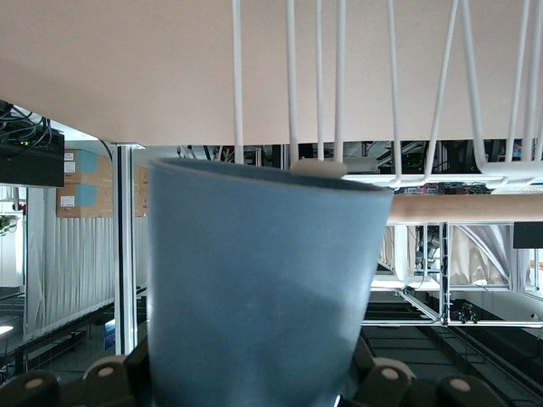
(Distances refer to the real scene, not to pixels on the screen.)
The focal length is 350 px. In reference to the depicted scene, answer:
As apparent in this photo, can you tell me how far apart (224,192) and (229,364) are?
4.9 centimetres

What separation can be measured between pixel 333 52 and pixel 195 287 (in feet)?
1.17

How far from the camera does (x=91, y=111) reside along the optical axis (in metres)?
0.60

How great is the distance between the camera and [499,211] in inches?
6.64

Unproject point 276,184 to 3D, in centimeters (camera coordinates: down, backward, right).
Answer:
(-0.5, -8.6, 0.1)

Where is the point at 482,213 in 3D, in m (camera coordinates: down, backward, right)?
(0.005, -0.170, 0.104)

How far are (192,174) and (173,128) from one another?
67.0cm

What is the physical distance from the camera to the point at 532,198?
169mm

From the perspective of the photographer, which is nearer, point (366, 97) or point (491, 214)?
point (491, 214)

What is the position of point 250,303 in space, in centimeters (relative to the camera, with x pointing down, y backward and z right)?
(2.7, -9.3, -0.6)

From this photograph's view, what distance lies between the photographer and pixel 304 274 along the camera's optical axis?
9.3 centimetres

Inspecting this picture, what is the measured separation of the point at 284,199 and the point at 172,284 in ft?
0.14

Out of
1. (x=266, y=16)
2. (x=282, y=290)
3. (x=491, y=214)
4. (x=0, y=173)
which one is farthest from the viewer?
(x=0, y=173)

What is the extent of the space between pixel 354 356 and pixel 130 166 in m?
0.85

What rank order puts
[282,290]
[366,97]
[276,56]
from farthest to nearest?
1. [366,97]
2. [276,56]
3. [282,290]

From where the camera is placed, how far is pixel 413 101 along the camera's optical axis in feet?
1.80

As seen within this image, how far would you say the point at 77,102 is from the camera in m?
0.55

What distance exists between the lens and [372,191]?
10.1cm

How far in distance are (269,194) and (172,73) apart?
1.334 feet

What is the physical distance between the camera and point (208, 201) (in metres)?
0.09

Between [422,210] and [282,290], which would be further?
[422,210]

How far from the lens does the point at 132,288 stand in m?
0.88

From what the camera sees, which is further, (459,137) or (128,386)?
(459,137)
